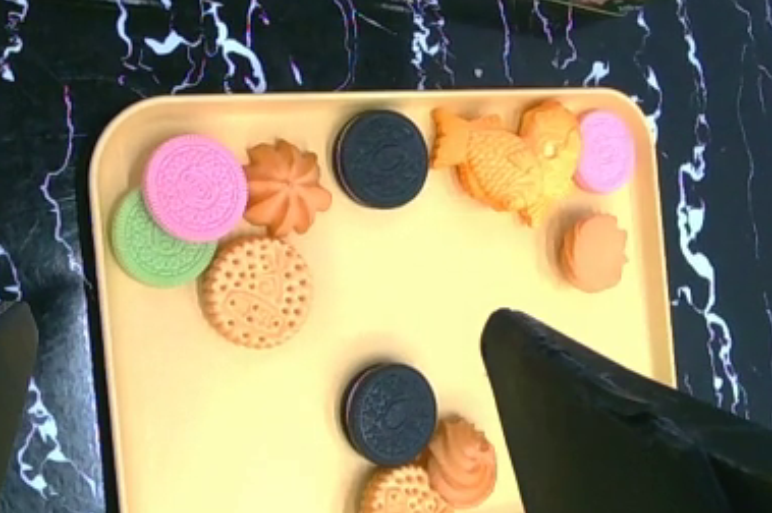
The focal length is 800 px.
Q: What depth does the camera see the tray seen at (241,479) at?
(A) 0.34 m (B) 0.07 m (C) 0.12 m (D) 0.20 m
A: (A)
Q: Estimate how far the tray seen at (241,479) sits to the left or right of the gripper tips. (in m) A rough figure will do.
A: left by 0.01 m
